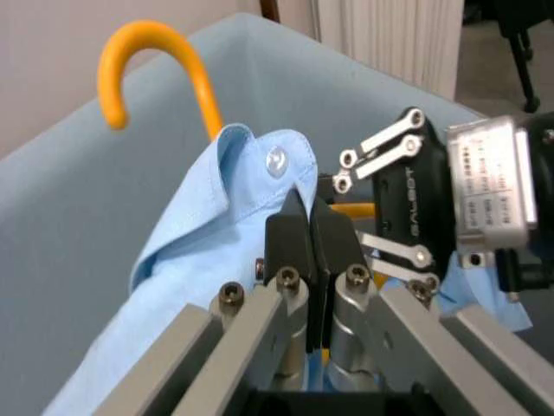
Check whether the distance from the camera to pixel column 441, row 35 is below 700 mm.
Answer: nope
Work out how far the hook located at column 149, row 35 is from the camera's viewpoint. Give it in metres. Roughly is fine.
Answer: It's 0.14 m away.
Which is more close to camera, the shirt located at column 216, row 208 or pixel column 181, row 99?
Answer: Should be the shirt located at column 216, row 208.
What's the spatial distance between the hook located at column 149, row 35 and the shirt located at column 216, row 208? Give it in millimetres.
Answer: That's roughly 75 mm.
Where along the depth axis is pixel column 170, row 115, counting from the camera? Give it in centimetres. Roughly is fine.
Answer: 56 cm or so.
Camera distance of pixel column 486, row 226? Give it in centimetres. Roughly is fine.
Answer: Roughly 12 cm from the viewpoint.
